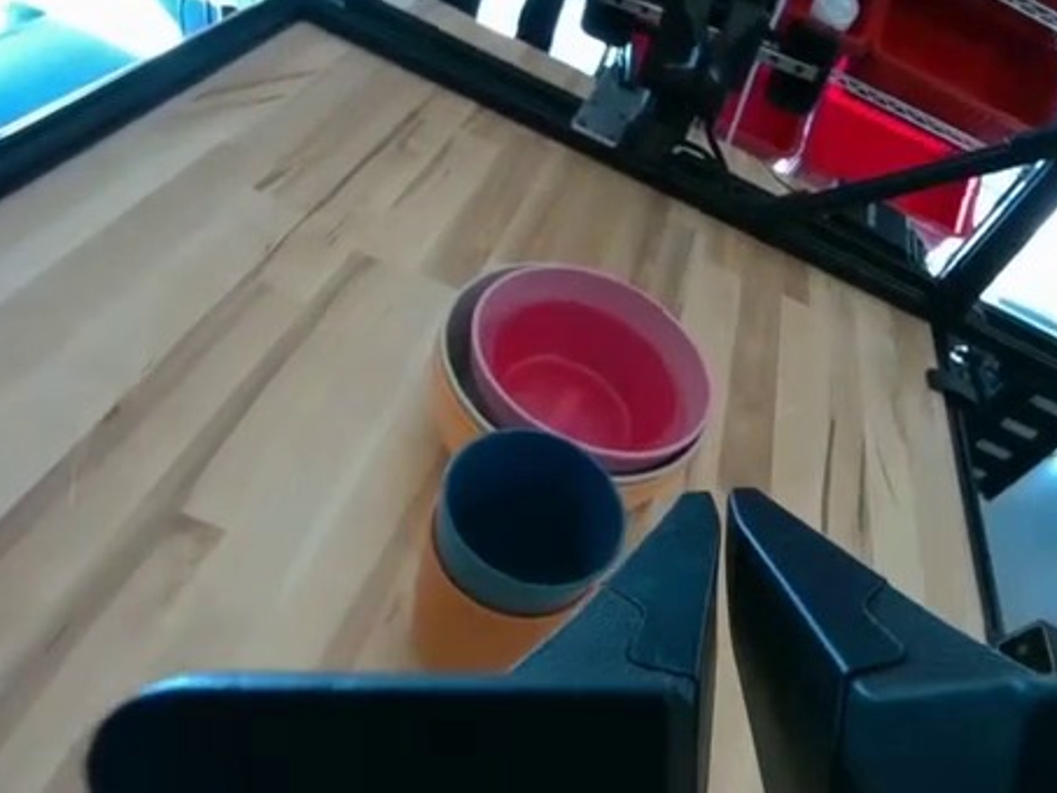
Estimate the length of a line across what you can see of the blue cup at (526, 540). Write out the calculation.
Actual size ≈ 8.1 cm
Opposite edges: (512, 614), (548, 433)
Size in pixels = √((548 − 512)² + (614 − 433)²) = 185 px
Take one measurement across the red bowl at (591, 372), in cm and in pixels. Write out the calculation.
Actual size ≈ 14.9 cm
Opposite edges: (474, 318), (706, 412)
Size in pixels = √((706 − 474)² + (412 − 318)²) = 250 px
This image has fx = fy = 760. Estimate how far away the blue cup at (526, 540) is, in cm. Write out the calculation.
Distance = focal length × actual size / size in pixels = 760 × 8.1 / 185 = 33.3 cm
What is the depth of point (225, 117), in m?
0.59
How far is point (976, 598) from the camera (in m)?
0.59
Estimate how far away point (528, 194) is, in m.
0.69
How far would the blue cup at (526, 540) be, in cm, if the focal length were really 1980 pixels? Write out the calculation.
Distance = focal length × actual size / size in pixels = 1980 × 8.1 / 185 = 86.7 cm
